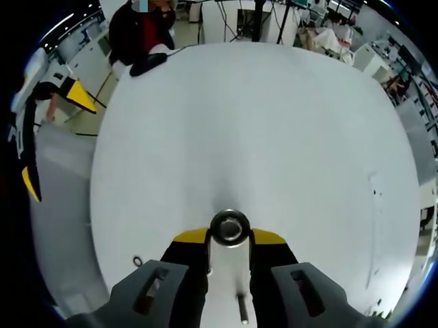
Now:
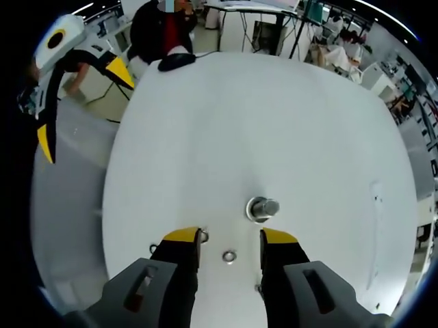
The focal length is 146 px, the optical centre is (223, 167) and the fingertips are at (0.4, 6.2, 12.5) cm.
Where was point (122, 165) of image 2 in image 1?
[102, 178]
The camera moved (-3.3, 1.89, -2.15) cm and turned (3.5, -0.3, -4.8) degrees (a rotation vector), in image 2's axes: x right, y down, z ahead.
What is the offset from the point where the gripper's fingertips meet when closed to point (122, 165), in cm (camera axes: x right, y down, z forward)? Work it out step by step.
Match in image 1: (102, 178)
Lens distortion: too large to triangulate
Depth ≈ 21.6 cm
Right of the camera ≈ -18.3 cm
Down from the camera ≈ -0.4 cm
Offset = (right, down, depth) - fingertips = (-18.3, -0.4, 21.6) - (0.4, 6.2, 12.5) = (-18.7, -6.6, 9.1) cm
Between the fingers? no
